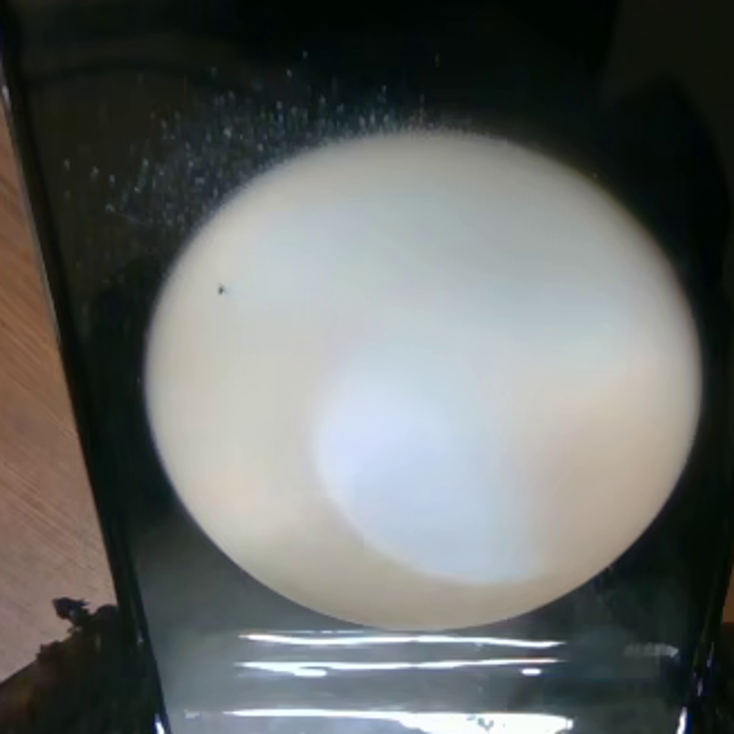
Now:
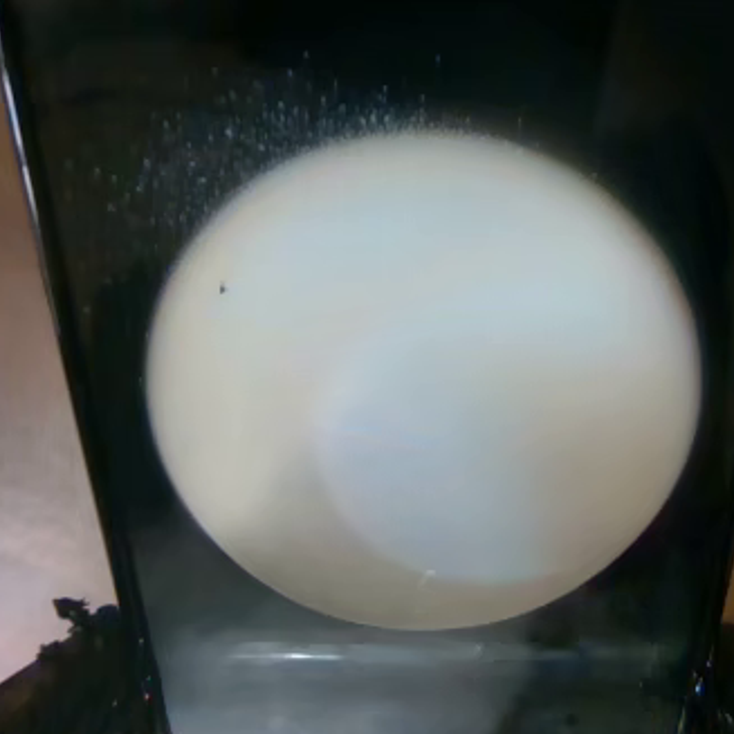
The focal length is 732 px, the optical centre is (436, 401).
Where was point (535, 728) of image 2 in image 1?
moved
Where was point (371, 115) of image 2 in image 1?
moved
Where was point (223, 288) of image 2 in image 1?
moved
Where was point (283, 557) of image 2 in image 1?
moved
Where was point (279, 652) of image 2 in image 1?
moved
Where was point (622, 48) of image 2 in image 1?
on the gripper
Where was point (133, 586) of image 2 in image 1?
on the gripper
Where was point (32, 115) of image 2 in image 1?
on the gripper
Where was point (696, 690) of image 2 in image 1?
on the gripper
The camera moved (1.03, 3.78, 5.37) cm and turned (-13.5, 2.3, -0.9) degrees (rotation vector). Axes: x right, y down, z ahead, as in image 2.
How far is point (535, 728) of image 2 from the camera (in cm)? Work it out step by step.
Same point in image 1: it moved, so can't triangulate
Depth by eye ≈ 9.3 cm
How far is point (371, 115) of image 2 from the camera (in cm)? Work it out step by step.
Same point in image 1: it moved, so can't triangulate
Depth by eye ≈ 6.3 cm
